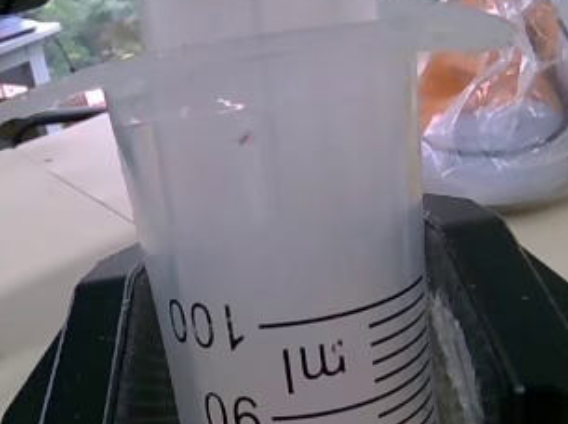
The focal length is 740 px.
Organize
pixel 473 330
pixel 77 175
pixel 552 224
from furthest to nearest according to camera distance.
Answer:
pixel 77 175 → pixel 552 224 → pixel 473 330

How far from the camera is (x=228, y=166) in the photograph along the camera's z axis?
0.239ft

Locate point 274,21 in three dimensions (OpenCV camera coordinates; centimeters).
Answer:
(-0.1, -1.9, 7.3)

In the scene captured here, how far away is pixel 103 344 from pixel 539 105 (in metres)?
0.312

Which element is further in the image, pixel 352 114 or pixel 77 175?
pixel 77 175

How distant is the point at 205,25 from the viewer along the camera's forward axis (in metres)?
0.073

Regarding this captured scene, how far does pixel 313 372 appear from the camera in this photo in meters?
0.075

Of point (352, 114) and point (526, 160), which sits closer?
point (352, 114)

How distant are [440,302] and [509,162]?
0.909 ft

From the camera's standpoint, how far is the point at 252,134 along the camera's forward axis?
7.2 centimetres

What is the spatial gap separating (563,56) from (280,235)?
1.017ft

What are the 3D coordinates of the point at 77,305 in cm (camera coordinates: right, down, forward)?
(-2.2, 1.0, 7.7)

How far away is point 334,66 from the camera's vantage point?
7.2 cm

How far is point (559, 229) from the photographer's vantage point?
32.8 centimetres

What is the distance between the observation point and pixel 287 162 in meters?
0.073

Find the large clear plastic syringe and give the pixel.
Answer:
(298,335)

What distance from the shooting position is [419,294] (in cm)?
8.2
